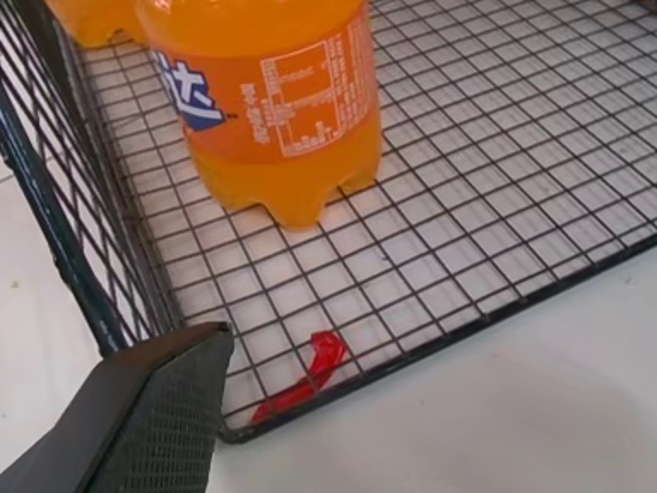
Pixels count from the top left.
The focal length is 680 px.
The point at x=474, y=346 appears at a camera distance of 18 centimetres.
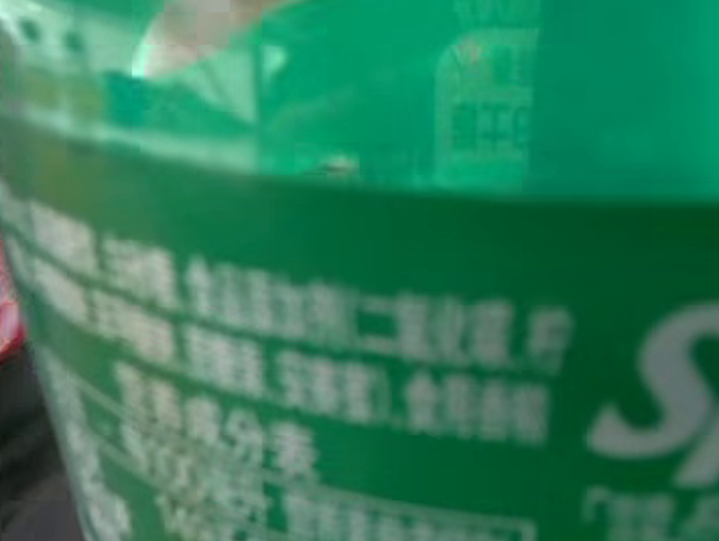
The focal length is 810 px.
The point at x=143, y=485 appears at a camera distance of 5 centimetres.
